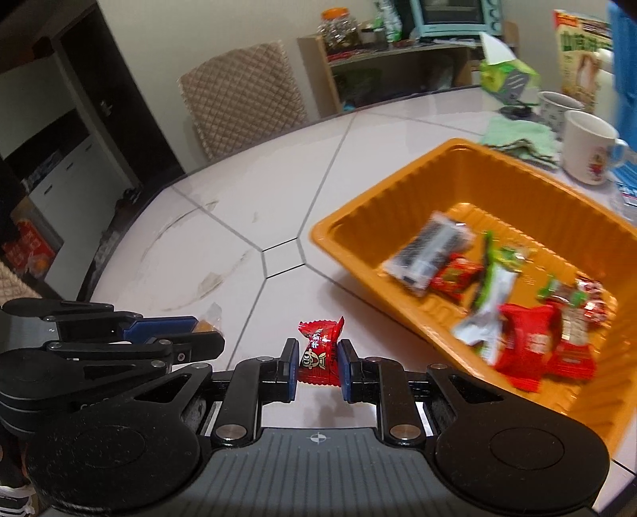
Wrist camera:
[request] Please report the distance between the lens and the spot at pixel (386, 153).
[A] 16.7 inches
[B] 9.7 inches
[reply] A
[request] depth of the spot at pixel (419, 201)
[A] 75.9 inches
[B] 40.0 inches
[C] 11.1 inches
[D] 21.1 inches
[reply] C
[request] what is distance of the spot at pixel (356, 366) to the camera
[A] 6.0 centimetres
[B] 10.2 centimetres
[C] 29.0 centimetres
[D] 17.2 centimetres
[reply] B
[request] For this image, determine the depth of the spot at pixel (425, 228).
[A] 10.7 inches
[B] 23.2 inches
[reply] A
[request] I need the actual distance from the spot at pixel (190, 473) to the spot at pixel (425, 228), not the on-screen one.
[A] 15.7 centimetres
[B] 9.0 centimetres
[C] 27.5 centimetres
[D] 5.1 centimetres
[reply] C
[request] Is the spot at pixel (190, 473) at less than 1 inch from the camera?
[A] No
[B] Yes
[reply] A
